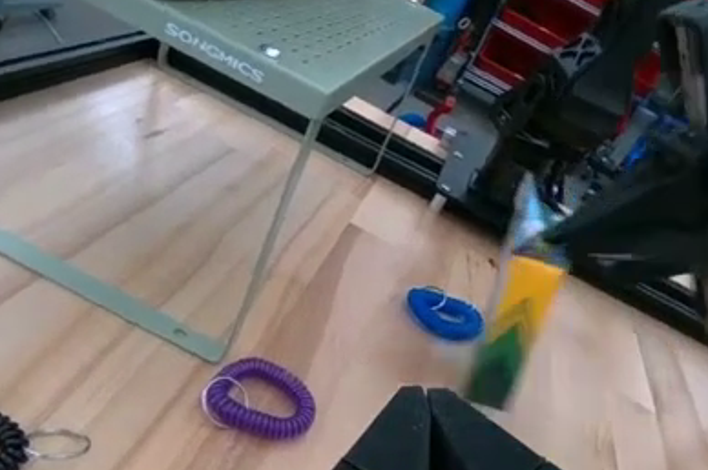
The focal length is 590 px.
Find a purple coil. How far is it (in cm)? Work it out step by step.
Position in the image: (272, 427)
Endpoints: (213, 382), (315, 416)
Apparent span = √((315 − 213)² + (416 − 382)²) = 108 px
Physical span ≈ 5.3 cm
Depth = focal length × physical span / apparent span = 590 × 5.3 / 108 = 29.0 cm
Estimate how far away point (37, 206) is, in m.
0.340
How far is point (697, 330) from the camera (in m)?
0.583
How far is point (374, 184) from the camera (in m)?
0.551
